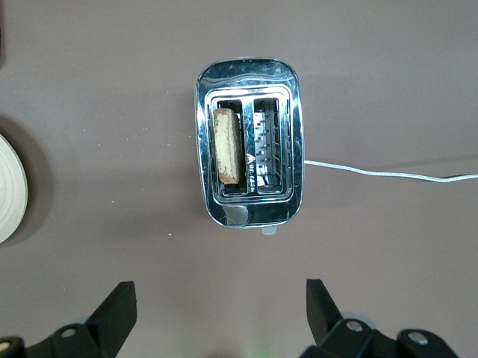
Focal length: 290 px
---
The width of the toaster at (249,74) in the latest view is 15.4 cm.
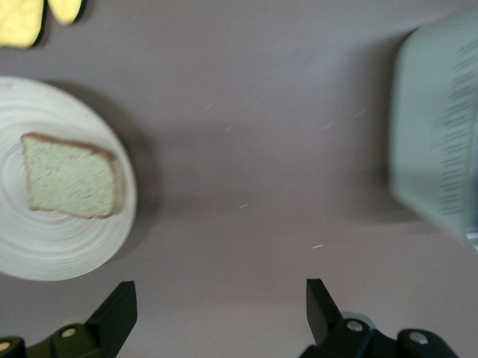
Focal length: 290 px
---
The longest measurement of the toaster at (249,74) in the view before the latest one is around 24.6 cm.
